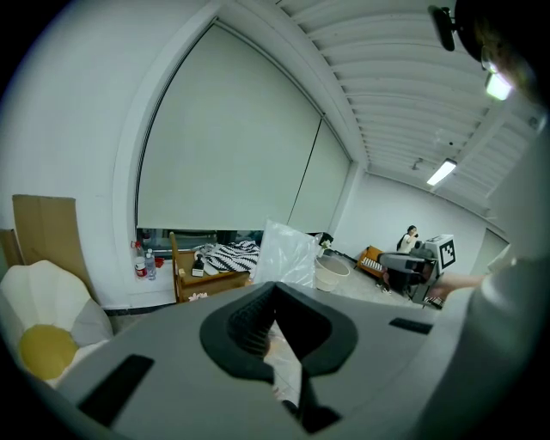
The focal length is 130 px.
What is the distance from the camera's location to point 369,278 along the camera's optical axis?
2.807 metres

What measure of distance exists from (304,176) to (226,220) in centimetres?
126.5

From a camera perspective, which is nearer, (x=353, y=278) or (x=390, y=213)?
(x=353, y=278)

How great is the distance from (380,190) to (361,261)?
216.4 centimetres

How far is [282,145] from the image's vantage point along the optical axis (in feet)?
4.418

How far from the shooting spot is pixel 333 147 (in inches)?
82.18

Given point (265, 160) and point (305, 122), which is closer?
point (265, 160)

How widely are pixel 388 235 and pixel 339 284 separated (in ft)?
7.396

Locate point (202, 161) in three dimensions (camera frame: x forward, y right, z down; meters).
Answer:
(0.885, -0.569, -0.460)

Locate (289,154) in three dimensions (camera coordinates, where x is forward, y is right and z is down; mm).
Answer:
(1469, 169, -798)

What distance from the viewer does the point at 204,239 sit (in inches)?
64.08

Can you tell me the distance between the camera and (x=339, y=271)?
6.689 feet

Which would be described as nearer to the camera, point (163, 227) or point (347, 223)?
point (163, 227)

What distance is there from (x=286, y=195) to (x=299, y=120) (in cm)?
97.8

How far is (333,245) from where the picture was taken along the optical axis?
405.2 centimetres

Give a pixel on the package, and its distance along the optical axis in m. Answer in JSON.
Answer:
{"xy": [288, 247], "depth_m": 0.139}

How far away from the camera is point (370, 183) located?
131.88 inches

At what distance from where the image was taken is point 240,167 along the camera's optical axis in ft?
3.693
